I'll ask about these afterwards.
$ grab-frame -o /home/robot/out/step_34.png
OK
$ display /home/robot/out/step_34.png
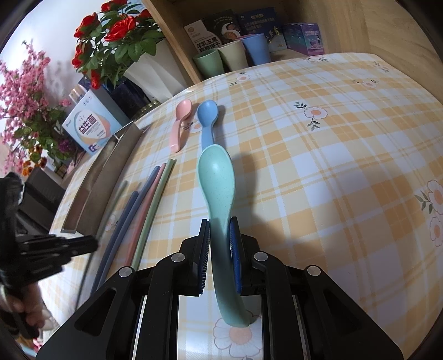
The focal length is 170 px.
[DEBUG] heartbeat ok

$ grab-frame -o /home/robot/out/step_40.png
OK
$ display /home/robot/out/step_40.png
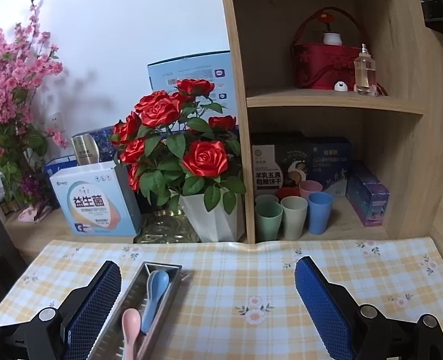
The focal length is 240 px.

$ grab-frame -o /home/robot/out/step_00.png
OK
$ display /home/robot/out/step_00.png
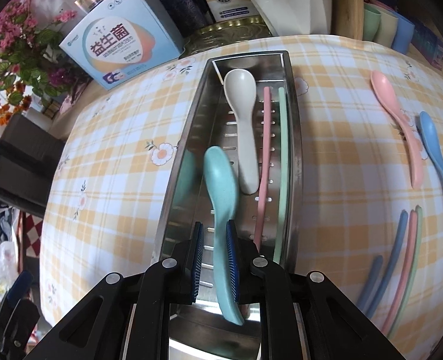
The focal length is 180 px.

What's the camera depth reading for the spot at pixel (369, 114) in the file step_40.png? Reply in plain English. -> The estimated depth of the spot at pixel (369, 114) in the file step_40.png from the camera is 66.1 centimetres.
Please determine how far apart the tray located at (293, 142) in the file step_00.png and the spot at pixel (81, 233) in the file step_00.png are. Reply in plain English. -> Going straight from the tray located at (293, 142) in the file step_00.png to the spot at pixel (81, 233) in the file step_00.png covers 29.2 centimetres.
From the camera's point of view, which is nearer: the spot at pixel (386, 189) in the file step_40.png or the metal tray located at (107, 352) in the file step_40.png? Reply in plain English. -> Out of the spot at pixel (386, 189) in the file step_40.png and the metal tray located at (107, 352) in the file step_40.png, closest to the camera is the metal tray located at (107, 352) in the file step_40.png.
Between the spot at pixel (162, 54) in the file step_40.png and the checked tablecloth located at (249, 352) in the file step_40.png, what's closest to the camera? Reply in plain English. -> Of the spot at pixel (162, 54) in the file step_40.png and the checked tablecloth located at (249, 352) in the file step_40.png, nearest the camera position is the checked tablecloth located at (249, 352) in the file step_40.png.
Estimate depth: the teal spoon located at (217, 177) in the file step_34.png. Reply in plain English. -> The teal spoon located at (217, 177) in the file step_34.png appears at a camera distance of 14.4 centimetres.
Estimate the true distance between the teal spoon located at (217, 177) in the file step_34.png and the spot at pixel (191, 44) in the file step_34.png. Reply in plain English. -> The distance of the teal spoon located at (217, 177) in the file step_34.png from the spot at pixel (191, 44) in the file step_34.png is about 52.6 centimetres.
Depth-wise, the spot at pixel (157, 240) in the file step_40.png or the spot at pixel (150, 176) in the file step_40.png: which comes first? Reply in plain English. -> Looking at the spot at pixel (157, 240) in the file step_40.png and the spot at pixel (150, 176) in the file step_40.png, the camera sits closer to the spot at pixel (150, 176) in the file step_40.png.
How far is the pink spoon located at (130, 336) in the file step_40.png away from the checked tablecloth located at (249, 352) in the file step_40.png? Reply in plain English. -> Taking depth into account, the pink spoon located at (130, 336) in the file step_40.png and the checked tablecloth located at (249, 352) in the file step_40.png are 21.5 centimetres apart.
